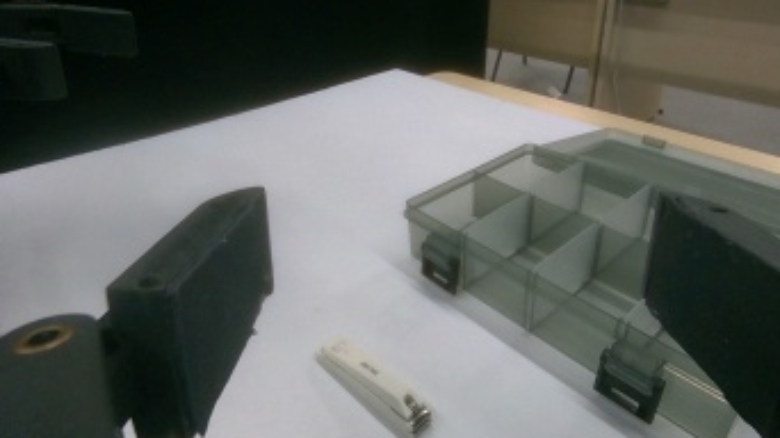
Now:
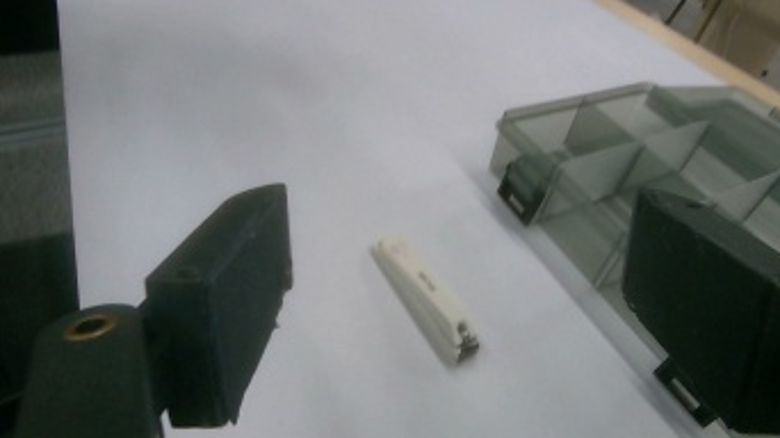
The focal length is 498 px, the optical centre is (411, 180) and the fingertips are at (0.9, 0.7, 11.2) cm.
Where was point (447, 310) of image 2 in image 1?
[392, 388]
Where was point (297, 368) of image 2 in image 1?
out of view
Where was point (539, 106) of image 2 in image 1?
[436, 188]
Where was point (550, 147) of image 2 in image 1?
[460, 221]
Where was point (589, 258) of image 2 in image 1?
[515, 307]
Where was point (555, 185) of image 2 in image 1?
[465, 251]
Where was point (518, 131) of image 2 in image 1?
[423, 214]
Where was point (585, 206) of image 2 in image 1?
[500, 263]
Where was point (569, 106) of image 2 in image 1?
[464, 181]
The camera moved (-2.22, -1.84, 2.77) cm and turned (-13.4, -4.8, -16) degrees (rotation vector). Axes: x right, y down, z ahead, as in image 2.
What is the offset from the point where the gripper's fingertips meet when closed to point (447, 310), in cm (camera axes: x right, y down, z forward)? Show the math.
Match in image 1: (392, 388)
Lens distortion: small
With the camera's turn undone = (392, 388) rotated by (13.4, 4.8, 16) degrees = (396, 256)
Shift in y = 256 − 310 = -54 px
Pixels from centre = 256 − 180 = 76 px
Depth = (focal length × move down − pixels from centre × move ahead) ÷ shift = (498 × (-1.84) − 76 × 2.77) ÷ (-54) = (-916.32 − 210.52) ÷ (-54) = -1126.84 ÷ (-54) = 20.9 cm
Right of the camera = (x − centre x) × depth ÷ focal length = (447 − 411) × 20.9 ÷ 498 = 1.5 cm
Down from the camera = (y − centre y) × depth ÷ focal length = (310 − 180) × 20.9 ÷ 498 = 5.5 cm
From the fingertips = (right, down, depth) − fingertips = (1.5, 5.5, 20.9) − (0.9, 0.7, 11.2) = (0.6, 4.8, 9.7) cm
Is that point where the fingertips would close? no
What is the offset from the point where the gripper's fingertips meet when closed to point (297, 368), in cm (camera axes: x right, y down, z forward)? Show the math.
Match in image 1: out of view, so can't triangulate
Estimated depth ≈ 19.4 cm
Right of the camera = (x − centre x) × depth ÷ focal length = (297 − 411) × 19.4 ÷ 498 = -4.4 cm
Down from the camera = (y − centre y) × depth ÷ focal length = (368 − 180) × 19.4 ÷ 498 = 7.3 cm
From the fingertips = (right, down, depth) − fingertips = (-4.4, 7.3, 19.4) − (0.9, 0.7, 11.2) = (-5.3, 6.6, 8.2) cm
Is that point where the fingertips would close? no
